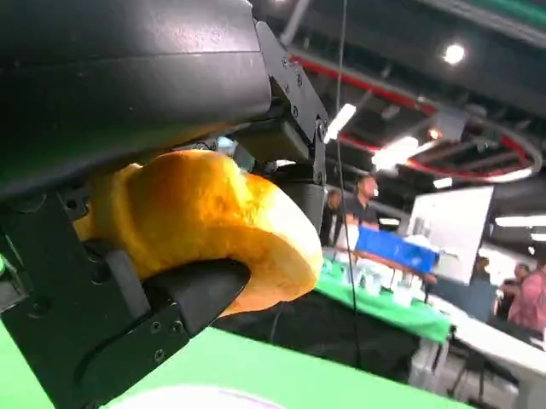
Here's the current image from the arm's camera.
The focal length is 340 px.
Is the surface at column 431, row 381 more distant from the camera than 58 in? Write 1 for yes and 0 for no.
0
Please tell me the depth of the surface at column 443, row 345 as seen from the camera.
approx. 34 in
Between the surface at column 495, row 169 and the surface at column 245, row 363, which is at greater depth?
the surface at column 495, row 169
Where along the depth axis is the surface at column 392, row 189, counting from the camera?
approx. 214 in
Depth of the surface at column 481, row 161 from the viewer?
approx. 187 in
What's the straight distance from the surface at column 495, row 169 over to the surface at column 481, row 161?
approx. 8 in
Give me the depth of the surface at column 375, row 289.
approx. 36 in
